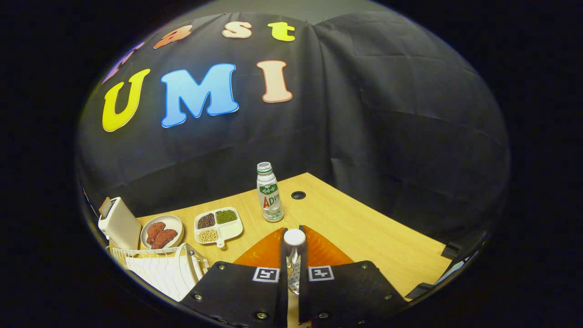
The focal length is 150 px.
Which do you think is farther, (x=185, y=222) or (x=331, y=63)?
(x=331, y=63)

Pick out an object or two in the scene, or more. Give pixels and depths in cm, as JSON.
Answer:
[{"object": "worktop", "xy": [364, 228], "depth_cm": 36.3}]

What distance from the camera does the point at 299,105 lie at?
0.75m

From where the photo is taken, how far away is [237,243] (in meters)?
0.34

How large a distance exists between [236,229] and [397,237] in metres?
0.46

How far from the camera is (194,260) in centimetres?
20.5

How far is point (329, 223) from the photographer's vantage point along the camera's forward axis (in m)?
0.41

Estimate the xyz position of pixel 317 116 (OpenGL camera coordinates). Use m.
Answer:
(0.130, 0.360, -0.818)

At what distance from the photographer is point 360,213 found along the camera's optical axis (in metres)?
0.43

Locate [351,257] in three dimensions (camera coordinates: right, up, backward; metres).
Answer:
(0.133, -0.238, -0.278)

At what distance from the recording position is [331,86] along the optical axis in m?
0.72

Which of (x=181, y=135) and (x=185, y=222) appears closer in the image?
(x=185, y=222)

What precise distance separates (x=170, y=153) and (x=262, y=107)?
0.50 meters

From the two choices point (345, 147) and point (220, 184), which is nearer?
point (220, 184)

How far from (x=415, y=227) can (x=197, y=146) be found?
1.16m

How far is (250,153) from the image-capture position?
703 mm

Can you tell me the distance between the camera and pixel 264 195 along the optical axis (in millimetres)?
370

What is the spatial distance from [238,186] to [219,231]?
37.4 centimetres
